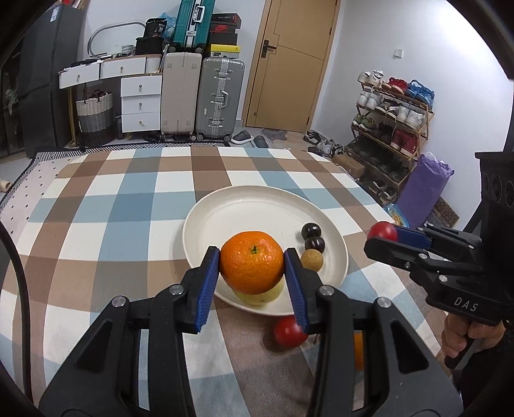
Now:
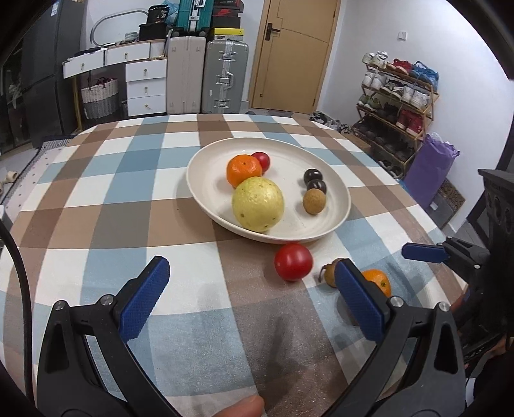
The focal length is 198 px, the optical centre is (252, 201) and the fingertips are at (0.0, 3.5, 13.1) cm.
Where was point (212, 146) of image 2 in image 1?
[209, 198]
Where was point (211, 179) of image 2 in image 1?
[207, 238]
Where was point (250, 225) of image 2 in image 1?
[248, 299]
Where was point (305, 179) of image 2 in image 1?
[303, 234]
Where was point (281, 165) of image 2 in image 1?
[278, 215]
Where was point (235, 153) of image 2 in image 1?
[232, 205]
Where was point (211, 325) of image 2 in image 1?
[216, 391]
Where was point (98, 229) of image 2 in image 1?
[96, 290]
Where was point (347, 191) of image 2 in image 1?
[344, 244]
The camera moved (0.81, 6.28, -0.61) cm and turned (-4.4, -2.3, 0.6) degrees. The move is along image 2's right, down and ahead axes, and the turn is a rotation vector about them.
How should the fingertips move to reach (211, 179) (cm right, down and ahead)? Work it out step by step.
Same point in image 1: (207, 238)
Lens distortion: small
With the camera's turn undone = (207, 238) rotated by (4.4, 2.3, -0.6) degrees = (216, 223)
Shift in y = 223 − 179 = 44 px
Pixels from centre = 223 − 201 = 22 px
Depth = (focal length × move down − pixels from centre × move ahead) / shift = (198 × 6.28 − 22 × (-0.61)) / 44 = (1243.44 − (-13.42)) / 44 = 1256.86 / 44 = 28.6 cm
Right of the camera = (x − centre x) × depth / focal length = (211 − 252) × 28.6 / 198 = -5.9 cm
Down from the camera = (y − centre y) × depth / focal length = (179 − 201) × 28.6 / 198 = -3.2 cm
From the fingertips = (right, down, depth) − fingertips = (-5.9, -3.2, 28.6) − (0.0, 3.5, 13.1) = (-5.9, -6.7, 15.5) cm
Between the fingers? no
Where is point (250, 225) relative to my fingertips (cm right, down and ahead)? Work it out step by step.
Same point in image 1: (248, 299)
Lens distortion: too large to triangulate
Depth ≈ 19.6 cm
Right of the camera = (x − centre x) × depth / focal length = (250 − 252) × 19.6 / 198 = -0.2 cm
Down from the camera = (y − centre y) × depth / focal length = (225 − 201) × 19.6 / 198 = 2.4 cm
From the fingertips = (right, down, depth) − fingertips = (-0.2, 2.4, 19.6) − (0.0, 3.5, 13.1) = (-0.2, -1.1, 6.5) cm
Between the fingers? no
